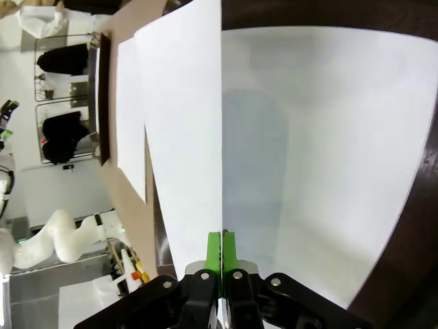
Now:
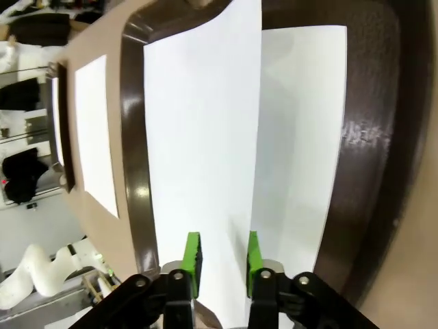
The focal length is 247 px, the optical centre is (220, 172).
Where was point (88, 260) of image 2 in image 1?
[113, 231]
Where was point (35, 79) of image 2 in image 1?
[85, 45]
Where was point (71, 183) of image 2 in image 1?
[105, 155]
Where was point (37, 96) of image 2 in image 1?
[85, 61]
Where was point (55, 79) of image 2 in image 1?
[99, 49]
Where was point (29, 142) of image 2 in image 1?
[72, 106]
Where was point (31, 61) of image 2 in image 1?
[81, 27]
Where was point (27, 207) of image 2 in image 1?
[63, 168]
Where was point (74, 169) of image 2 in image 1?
[110, 141]
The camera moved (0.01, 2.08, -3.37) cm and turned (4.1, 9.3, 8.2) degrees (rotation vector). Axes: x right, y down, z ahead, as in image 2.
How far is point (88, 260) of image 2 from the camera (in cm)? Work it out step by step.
Same point in image 1: (113, 231)
Lens distortion: too large to triangulate
Depth by eye ~ 87.9 cm
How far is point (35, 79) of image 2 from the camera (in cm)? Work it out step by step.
Same point in image 1: (85, 45)
Lens distortion: too large to triangulate
Depth by eye ~ 305.8 cm
